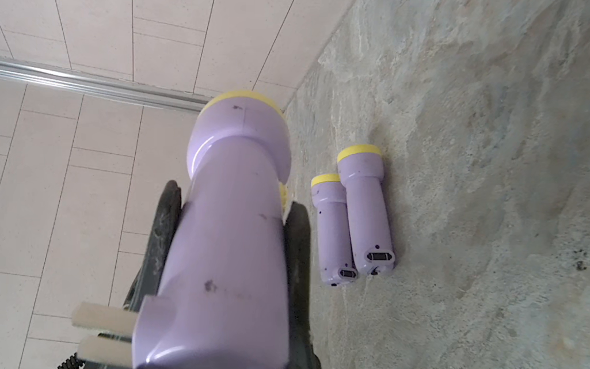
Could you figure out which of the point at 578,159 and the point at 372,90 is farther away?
The point at 372,90.

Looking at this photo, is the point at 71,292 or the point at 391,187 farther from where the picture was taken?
The point at 71,292.

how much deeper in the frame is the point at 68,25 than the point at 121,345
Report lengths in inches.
Approximately 20.1 inches.

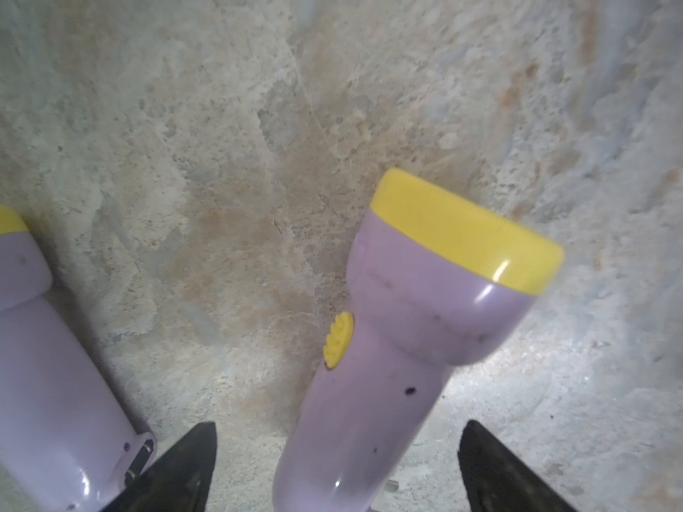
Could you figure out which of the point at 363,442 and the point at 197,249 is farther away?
The point at 197,249.

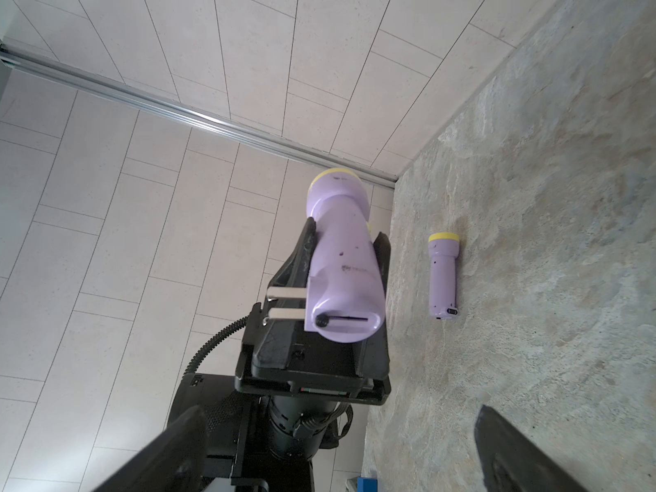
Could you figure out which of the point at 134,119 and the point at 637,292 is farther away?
The point at 134,119.

